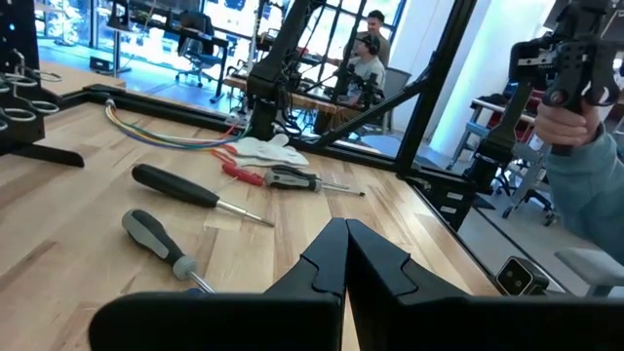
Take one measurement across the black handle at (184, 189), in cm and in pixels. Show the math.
Physical span ≈ 11.6 cm
Edge pixels: (133, 168), (216, 203)
Span in the image = sqrt((216 - 133)^2 + (203 - 168)^2) = 90 px
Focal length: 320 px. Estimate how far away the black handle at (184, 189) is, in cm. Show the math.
Depth = focal length * physical span / span in the image = 320 * 11.6 / 90 = 41.2 cm
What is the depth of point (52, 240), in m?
0.303
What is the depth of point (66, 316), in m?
0.243
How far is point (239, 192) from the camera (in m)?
0.481
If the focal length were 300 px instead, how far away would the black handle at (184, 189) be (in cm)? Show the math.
Depth = focal length * physical span / span in the image = 300 * 11.6 / 90 = 38.7 cm
